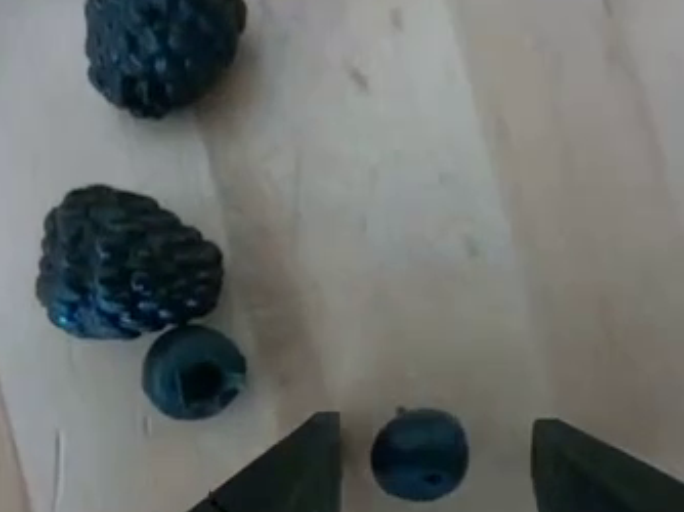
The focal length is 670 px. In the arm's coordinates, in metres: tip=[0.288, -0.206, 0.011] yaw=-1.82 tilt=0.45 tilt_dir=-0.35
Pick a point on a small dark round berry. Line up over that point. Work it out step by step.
Small dark round berry: pixel (193, 381)
Where the gripper would land: (439, 443)
Gap right in the image ≈ -0.039 m
Gap up in the image ≈ 0.011 m
Image right, in the arm's axes = (cos(yaw), sin(yaw)) = (cos(-1.82), sin(-1.82)) = (-0.247, -0.969)
Image up, in the arm's axes = (-sin(yaw), cos(yaw)) = (0.969, -0.247)
Move = gap right × image right + gap up × image up = -0.039 × (-0.247, -0.969) + 0.011 × (0.969, -0.247) = (0.020, 0.035) m
Target = tip + move = (0.288, -0.206) + (0.020, 0.035) = (0.308, -0.171) m
Length of the move = √(0.020² + 0.035²) = 0.040 m
Lined up before the move (within 0.02 m)? 0.040 ≥ 0.02, so no
